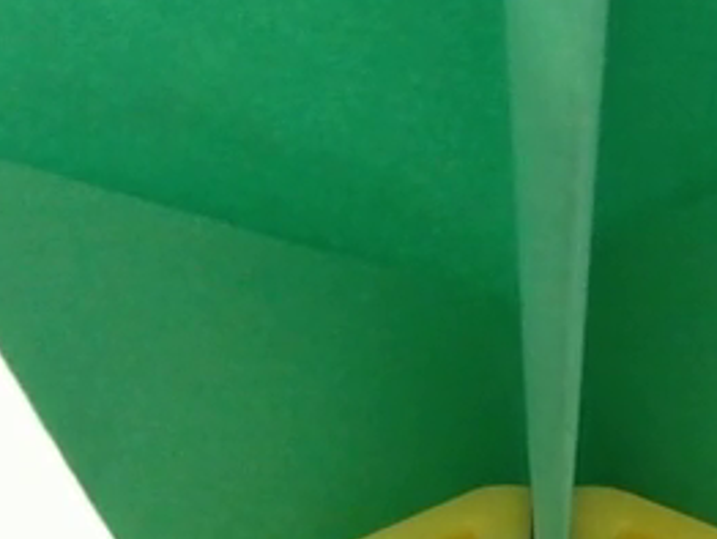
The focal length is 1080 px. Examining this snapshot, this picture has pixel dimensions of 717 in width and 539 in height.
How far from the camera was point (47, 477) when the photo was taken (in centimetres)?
16.7

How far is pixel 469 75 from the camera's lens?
0.08m

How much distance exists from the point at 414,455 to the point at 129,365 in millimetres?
24

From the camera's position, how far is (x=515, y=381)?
8.4 cm

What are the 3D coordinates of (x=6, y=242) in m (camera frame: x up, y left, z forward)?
(0.003, 0.028, 0.092)

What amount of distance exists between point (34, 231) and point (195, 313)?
0.57 inches

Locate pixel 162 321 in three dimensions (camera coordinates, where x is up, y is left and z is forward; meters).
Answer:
(-0.004, 0.015, 0.090)

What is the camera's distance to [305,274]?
0.09 meters

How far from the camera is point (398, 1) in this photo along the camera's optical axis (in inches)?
3.07

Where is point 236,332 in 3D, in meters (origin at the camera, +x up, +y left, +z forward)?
(-0.005, 0.009, 0.089)

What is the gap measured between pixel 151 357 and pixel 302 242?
0.057 feet

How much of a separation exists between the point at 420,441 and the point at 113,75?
0.04m

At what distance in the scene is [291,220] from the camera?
0.08 metres

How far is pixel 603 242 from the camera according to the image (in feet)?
0.26

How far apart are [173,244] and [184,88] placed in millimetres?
12

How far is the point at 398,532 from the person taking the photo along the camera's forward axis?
0.272ft

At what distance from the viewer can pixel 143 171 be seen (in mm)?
85
